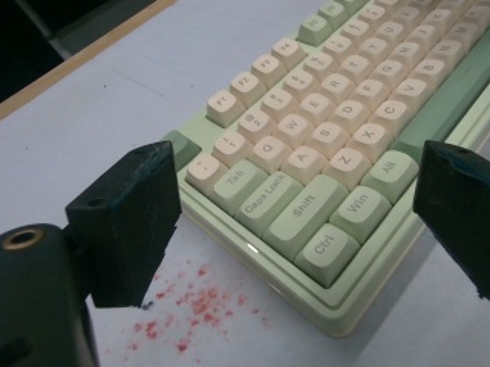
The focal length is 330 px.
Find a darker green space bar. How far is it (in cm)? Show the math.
Position in the image: (438, 116)
Endpoints: (449, 75), (476, 98)
Size in the image = √((476 − 449)² + (98 − 75)²) = 35 px
True size ≈ 1.8 cm
Distance from the camera = focal length × true size ÷ size in the image = 330 × 1.8 ÷ 35 = 17.0 cm
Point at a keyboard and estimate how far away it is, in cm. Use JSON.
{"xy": [394, 72], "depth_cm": 18.2}
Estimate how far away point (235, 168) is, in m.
0.17
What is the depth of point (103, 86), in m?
0.33
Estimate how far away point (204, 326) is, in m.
0.15
